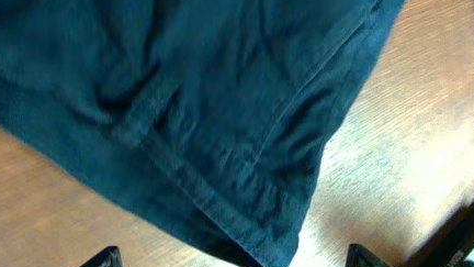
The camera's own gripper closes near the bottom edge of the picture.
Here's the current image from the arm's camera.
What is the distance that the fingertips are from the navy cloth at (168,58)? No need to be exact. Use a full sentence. From the end effector fingertips to the navy cloth at (168,58) it is 101 mm.
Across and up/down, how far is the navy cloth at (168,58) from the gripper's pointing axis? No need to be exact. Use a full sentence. Aligning the claw with the navy cloth at (168,58) in the gripper's frame takes 31 mm left and 33 mm up.
